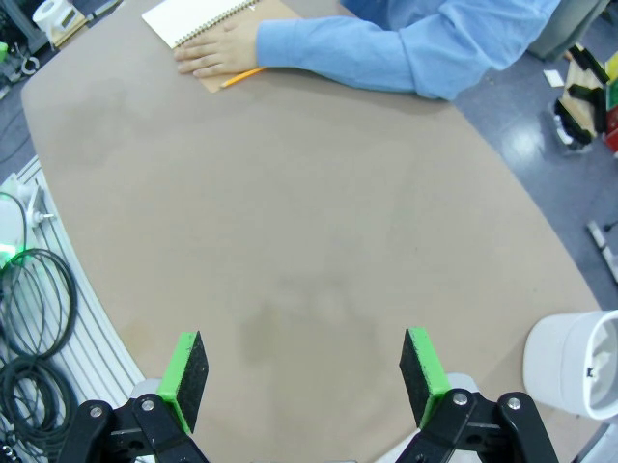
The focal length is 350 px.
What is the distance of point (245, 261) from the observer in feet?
1.448

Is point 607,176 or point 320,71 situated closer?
point 320,71

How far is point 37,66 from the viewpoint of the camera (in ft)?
4.569

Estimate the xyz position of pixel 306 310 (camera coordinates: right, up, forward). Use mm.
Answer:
(-3, -89, 429)

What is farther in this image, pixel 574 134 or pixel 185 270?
pixel 574 134

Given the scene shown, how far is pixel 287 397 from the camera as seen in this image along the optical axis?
0.407 meters

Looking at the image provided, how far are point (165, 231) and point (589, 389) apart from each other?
570mm

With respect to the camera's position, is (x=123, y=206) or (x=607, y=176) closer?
(x=123, y=206)

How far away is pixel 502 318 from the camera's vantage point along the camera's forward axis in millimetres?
425

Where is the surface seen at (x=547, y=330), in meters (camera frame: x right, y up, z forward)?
(0.319, -0.122, 0.381)

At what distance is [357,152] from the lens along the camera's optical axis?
1.548ft

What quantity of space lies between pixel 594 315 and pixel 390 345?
269mm

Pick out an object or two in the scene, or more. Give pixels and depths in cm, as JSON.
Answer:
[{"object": "orange pencil", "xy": [241, 75], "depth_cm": 49.1}, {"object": "white bucket", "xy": [578, 363], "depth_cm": 29.5}, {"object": "open spiral notebook", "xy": [197, 13], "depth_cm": 52.7}]

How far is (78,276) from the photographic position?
0.565m

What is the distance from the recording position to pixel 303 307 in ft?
1.411

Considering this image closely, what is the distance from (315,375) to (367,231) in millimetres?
194

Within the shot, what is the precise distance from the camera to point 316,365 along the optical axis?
41.6 centimetres

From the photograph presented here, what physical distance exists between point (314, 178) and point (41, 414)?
704mm
